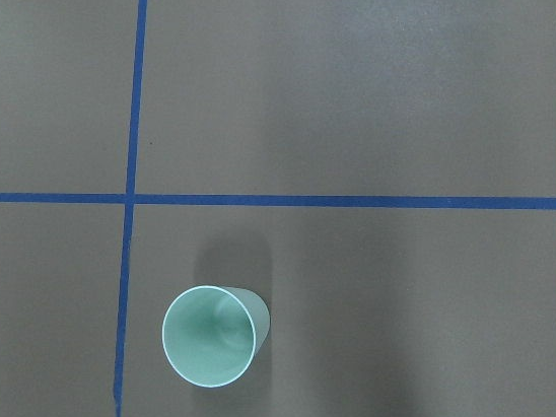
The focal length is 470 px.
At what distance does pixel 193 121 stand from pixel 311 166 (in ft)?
0.430

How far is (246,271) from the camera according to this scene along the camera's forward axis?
44.6 cm

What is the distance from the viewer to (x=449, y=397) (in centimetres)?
39.6

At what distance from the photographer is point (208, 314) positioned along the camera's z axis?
1.436 feet

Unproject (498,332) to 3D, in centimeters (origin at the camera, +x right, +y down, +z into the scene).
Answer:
(18.5, 10.4, 39.2)

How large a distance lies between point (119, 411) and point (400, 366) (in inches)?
10.98

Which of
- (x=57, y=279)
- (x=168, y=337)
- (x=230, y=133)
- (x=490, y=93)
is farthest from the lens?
(x=57, y=279)

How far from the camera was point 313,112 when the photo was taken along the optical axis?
0.443 m

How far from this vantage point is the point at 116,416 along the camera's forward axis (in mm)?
467

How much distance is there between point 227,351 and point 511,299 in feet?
0.824

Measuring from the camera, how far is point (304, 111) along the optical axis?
444 millimetres

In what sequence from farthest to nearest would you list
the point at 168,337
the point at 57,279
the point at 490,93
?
the point at 57,279
the point at 490,93
the point at 168,337

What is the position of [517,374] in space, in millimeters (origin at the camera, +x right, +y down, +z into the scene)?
(198, 137, 386)

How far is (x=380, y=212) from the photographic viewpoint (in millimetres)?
421

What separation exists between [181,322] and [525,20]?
393 mm

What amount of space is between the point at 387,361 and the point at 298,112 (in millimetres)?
241

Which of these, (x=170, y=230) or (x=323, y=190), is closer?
(x=323, y=190)

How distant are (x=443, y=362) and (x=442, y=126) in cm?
20.5

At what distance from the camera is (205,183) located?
463 millimetres

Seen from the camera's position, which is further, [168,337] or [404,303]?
[404,303]

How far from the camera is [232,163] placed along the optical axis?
0.458m

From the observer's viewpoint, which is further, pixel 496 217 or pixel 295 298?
pixel 295 298

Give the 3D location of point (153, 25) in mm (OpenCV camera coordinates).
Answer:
(-130, -192, 490)
